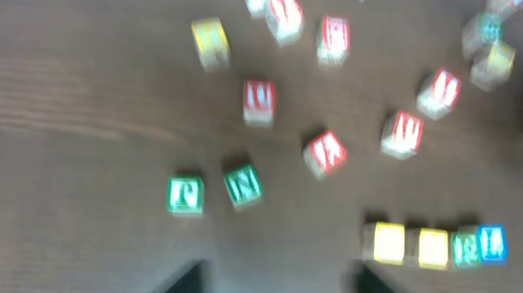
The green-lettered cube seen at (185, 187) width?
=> It measures about 0.031 metres.
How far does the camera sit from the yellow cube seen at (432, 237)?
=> It's roughly 0.306 metres from the lens.
